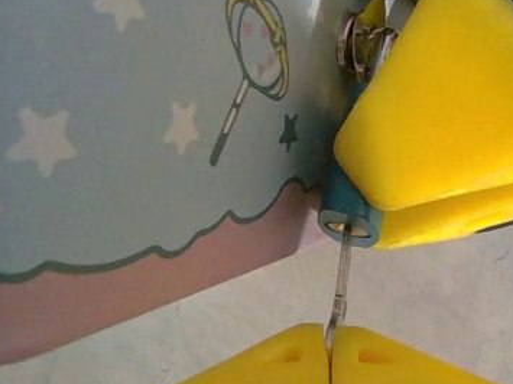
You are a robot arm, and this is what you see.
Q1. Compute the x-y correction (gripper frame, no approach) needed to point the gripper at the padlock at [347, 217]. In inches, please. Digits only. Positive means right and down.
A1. (0.1, -0.8)

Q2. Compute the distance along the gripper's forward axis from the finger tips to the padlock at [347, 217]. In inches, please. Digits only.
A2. 0.4

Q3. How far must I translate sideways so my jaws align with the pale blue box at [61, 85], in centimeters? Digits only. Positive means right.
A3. -2.5

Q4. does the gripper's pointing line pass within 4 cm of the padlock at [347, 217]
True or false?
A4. True.

